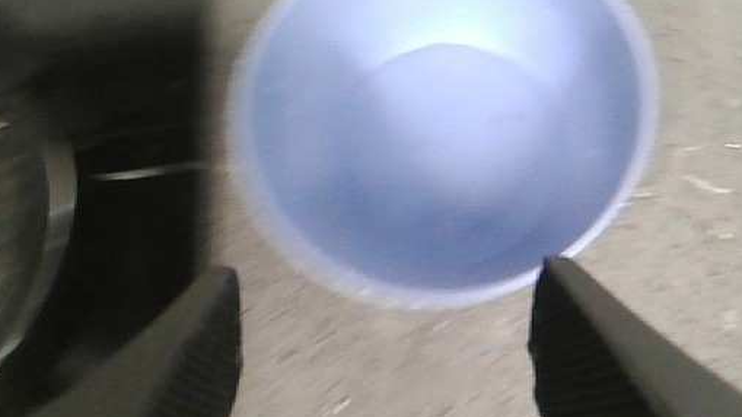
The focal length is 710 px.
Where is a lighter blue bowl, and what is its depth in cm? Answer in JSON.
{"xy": [442, 98], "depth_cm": 32.4}
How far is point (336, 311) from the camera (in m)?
0.30
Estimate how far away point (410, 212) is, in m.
0.30
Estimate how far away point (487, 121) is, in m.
0.32
